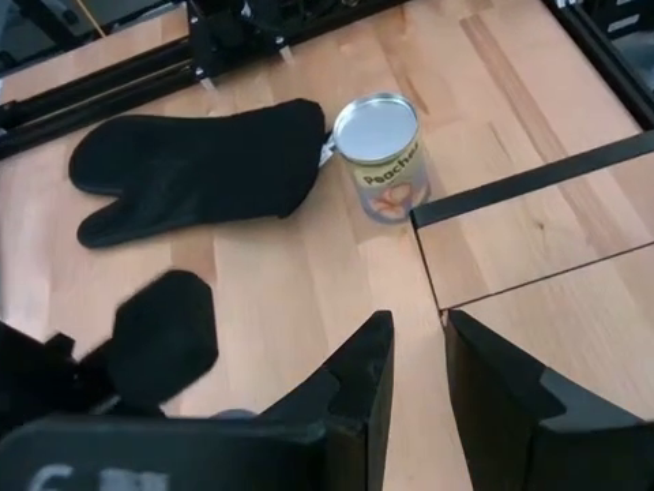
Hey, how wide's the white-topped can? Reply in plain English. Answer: The real-world width of the white-topped can is close to 6.1 centimetres.
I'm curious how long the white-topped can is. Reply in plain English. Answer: Judging from the image, the white-topped can is about 11.0 centimetres long.
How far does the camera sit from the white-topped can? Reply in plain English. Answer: The camera depth at the white-topped can is 34.5 centimetres.
